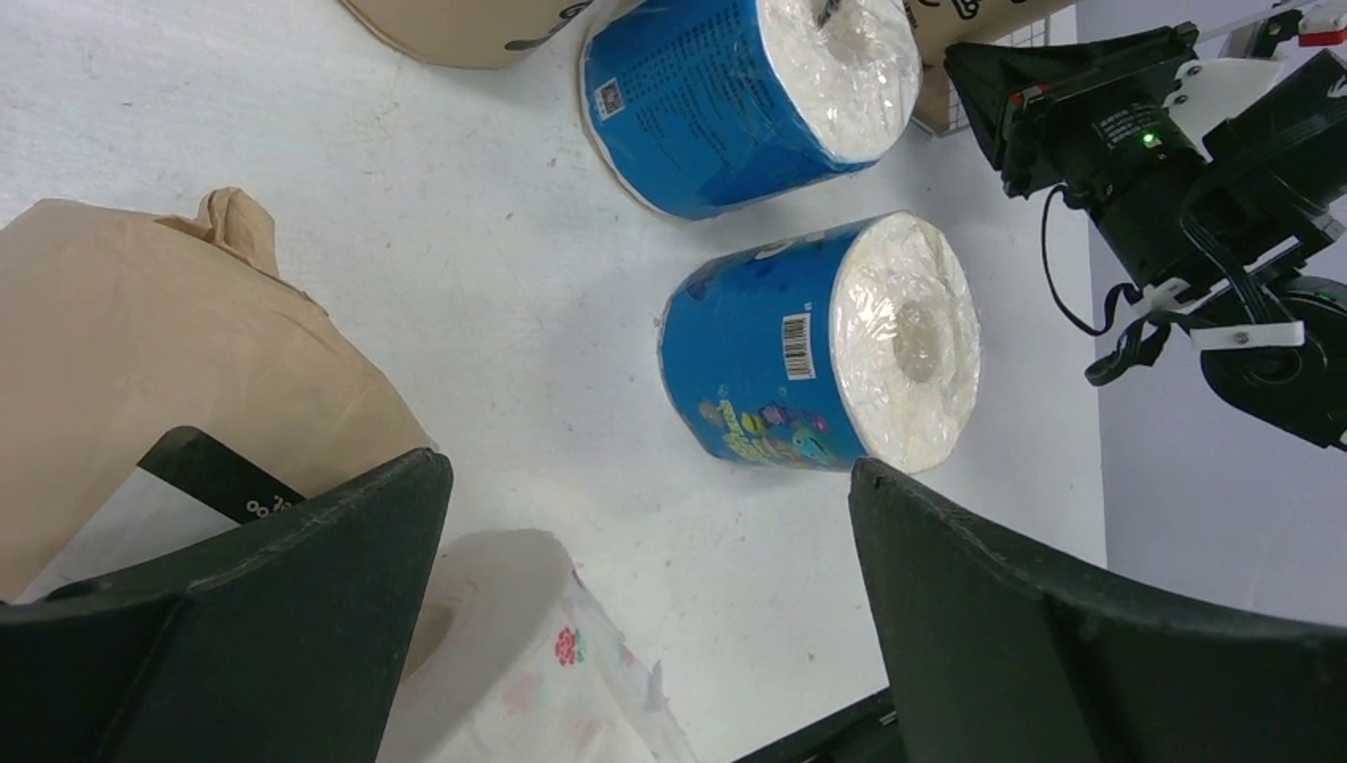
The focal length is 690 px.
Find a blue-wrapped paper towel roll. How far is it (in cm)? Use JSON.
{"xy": [750, 94], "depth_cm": 24.8}
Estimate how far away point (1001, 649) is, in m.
0.081
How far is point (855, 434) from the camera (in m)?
0.264
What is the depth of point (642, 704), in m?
0.196
